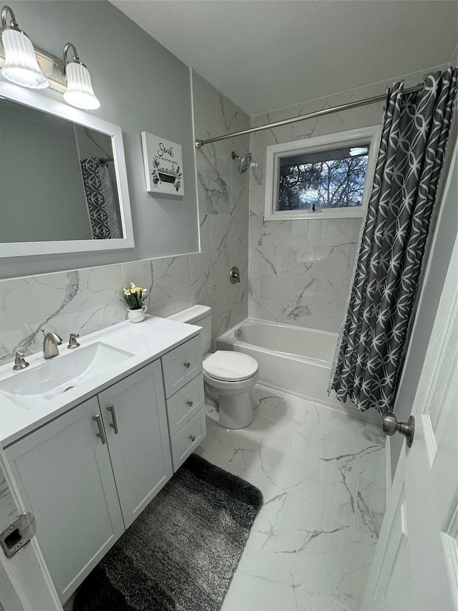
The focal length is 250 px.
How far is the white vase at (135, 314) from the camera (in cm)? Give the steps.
Opposite edges: (127, 314), (145, 314)
True size ≈ 10.9 cm
Size in the image = 145 − 127 = 18 px
Distance from the camera = focal length × true size / size in the image = 250 × 10.9 / 18 = 151.4 cm
